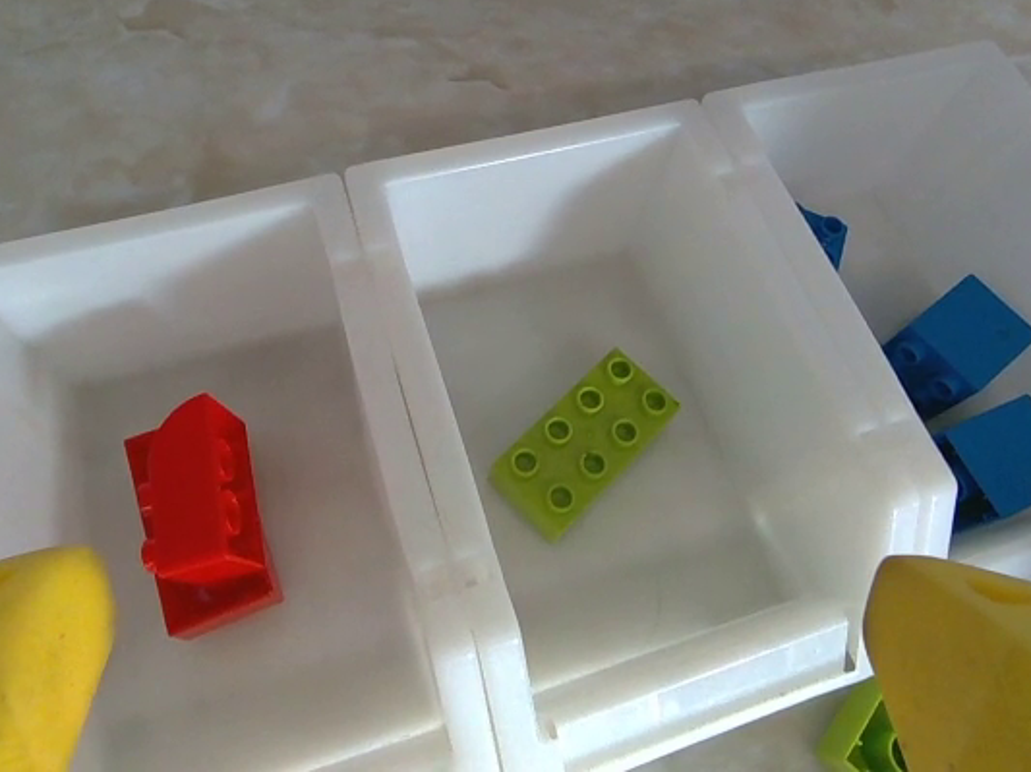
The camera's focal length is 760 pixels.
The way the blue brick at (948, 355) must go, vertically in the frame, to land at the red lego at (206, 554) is down.
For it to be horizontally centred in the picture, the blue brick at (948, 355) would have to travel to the left.
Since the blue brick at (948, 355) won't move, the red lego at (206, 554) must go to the right in the image to meet it.
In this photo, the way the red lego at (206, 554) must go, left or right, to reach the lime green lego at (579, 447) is right.
